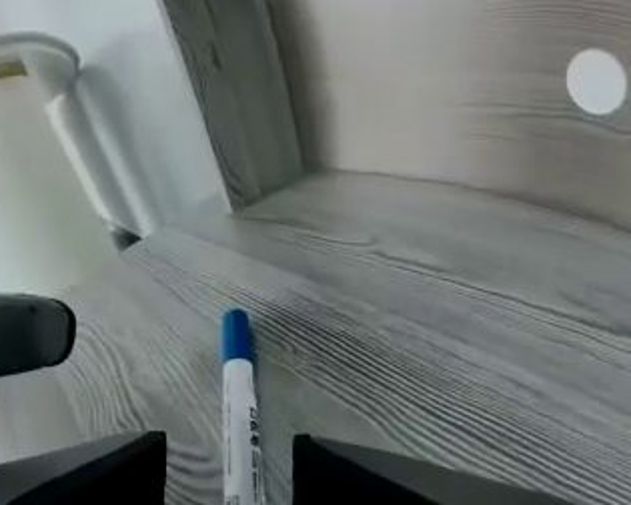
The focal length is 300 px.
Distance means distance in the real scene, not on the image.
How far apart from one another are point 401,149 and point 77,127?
1.164 m

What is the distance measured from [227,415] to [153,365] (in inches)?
2.95

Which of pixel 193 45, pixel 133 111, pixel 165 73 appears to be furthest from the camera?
pixel 133 111

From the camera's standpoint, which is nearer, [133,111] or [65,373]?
[65,373]

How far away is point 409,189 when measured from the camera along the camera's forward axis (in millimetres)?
310

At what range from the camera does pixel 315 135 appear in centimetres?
37.2

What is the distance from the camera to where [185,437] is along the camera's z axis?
0.124 m

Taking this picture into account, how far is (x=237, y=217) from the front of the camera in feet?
1.028

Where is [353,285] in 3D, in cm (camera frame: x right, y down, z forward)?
(2.6, 2.2, 20.7)

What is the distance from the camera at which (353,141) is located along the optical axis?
0.351 m

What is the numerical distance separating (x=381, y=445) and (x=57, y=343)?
5.32 inches

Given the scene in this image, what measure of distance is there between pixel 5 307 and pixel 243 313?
13.0cm

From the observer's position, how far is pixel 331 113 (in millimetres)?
345

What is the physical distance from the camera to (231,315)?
17.3cm

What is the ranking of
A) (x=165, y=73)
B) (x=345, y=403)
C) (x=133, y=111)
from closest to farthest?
(x=345, y=403), (x=165, y=73), (x=133, y=111)

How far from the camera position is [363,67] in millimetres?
297

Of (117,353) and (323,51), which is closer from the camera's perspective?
(117,353)

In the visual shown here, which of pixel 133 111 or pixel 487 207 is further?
pixel 133 111

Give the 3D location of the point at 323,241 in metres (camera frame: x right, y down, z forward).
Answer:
(0.007, -0.009, 0.255)

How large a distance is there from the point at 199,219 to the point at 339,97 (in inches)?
8.22

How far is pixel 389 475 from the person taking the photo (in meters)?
0.063

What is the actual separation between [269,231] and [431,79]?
20.9 cm

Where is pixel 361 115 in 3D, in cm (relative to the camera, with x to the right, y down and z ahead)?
(5.4, -14.9, 32.8)
